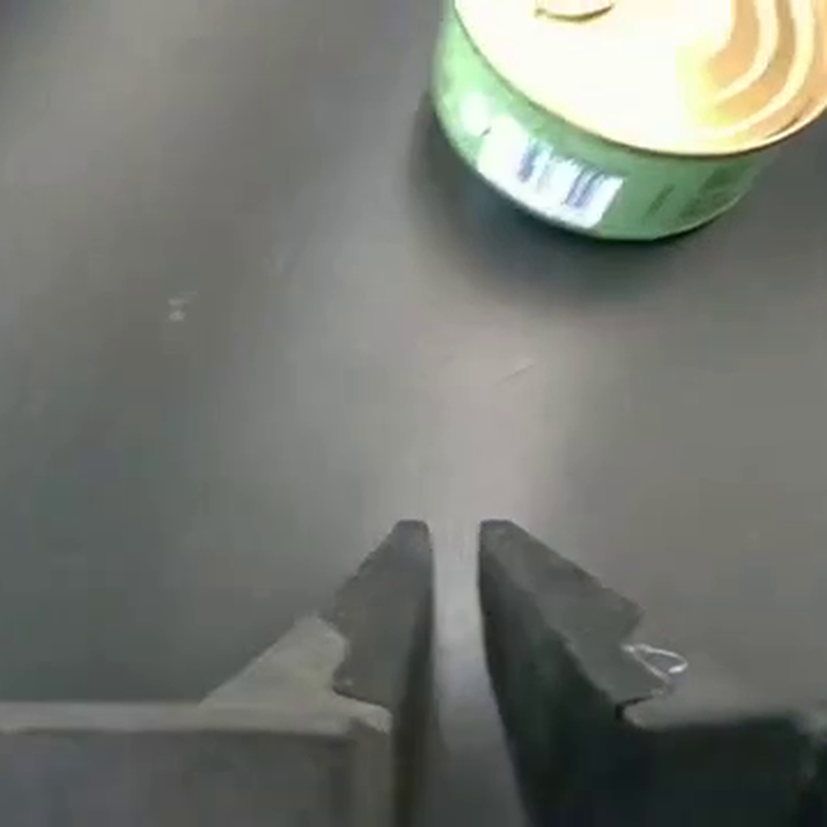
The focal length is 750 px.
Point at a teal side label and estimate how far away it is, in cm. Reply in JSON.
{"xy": [607, 191], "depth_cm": 15.3}
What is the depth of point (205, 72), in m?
0.176
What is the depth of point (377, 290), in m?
0.163
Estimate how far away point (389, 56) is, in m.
0.183
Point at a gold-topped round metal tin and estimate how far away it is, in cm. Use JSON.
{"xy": [681, 76], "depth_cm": 14.8}
